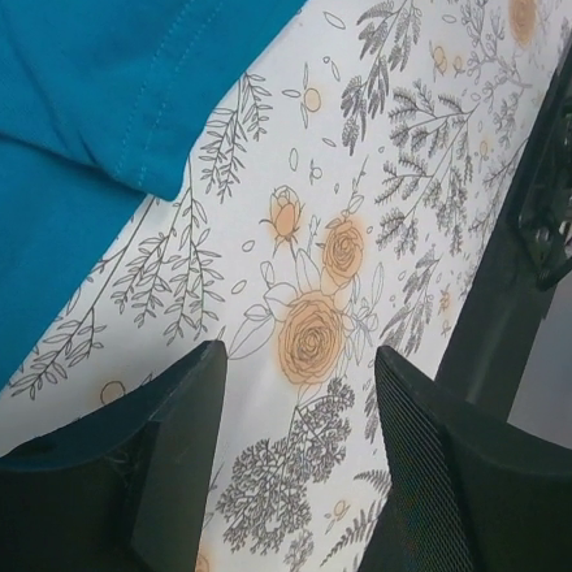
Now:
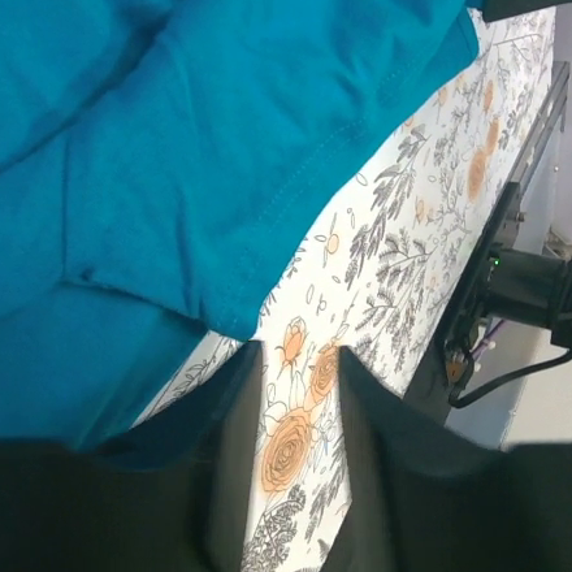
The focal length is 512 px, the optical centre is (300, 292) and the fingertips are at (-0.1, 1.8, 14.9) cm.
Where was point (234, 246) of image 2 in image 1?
[123, 82]
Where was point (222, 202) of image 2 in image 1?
[81, 25]
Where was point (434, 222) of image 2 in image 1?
[468, 74]
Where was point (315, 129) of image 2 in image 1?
out of view
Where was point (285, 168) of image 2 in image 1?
out of view
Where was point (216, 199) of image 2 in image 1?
[70, 22]
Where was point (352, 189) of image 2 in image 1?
[323, 32]
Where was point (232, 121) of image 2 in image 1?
out of view
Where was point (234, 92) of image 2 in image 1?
out of view
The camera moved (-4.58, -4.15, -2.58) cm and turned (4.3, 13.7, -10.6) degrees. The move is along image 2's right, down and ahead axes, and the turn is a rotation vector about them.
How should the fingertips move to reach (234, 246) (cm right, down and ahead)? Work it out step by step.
In image 1: (123, 82)
Lens distortion: small
Without the rotation = (123, 82) rotated by (-4.3, -13.7, 10.6) degrees = (24, 63)
Parallax in x = 24 - 234 = -210 px
Pixels from centre = 24 - 300 = -276 px
Depth = (focal length * move right - pixels from centre * move ahead) / parallax = (512 * (-4.58) - (-276) * (-2.58)) / (-210) = (-2344.96 - 712.08) / (-210) = -3057.04 / (-210) = 14.6 cm
Right of the camera = (x - centre x) * depth / focal length = (234 - 300) * 14.6 / 512 = -1.9 cm
Down from the camera = (y - centre y) * depth / focal length = (246 - 292) * 14.6 / 512 = -1.3 cm
From the fingertips = (right, down, depth) - fingertips = (-1.9, -1.3, 14.6) - (-0.1, 1.8, 14.9) = (-1.8, -3.1, -0.3) cm
Between the fingers? no
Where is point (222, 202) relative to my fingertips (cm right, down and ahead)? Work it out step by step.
In image 1: (81, 25)
Lens distortion: small
Without the rotation = (81, 25) rotated by (-4.3, -13.7, 10.6) degrees = (-11, -9)
Parallax in x = -11 - 222 = -233 px
Pixels from centre = -11 - 300 = -311 px
Depth = (focal length * move right - pixels from centre * move ahead) / parallax = (512 * (-4.58) - (-311) * (-2.58)) / (-233) = (-2344.96 - 802.38) / (-233) = -3147.34 / (-233) = 13.5 cm
Right of the camera = (x - centre x) * depth / focal length = (222 - 300) * 13.5 / 512 = -2.1 cm
Down from the camera = (y - centre y) * depth / focal length = (202 - 292) * 13.5 / 512 = -2.4 cm
From the fingertips = (right, down, depth) - fingertips = (-2.1, -2.4, 13.5) - (-0.1, 1.8, 14.9) = (-2.0, -4.2, -1.4) cm
Between the fingers? no
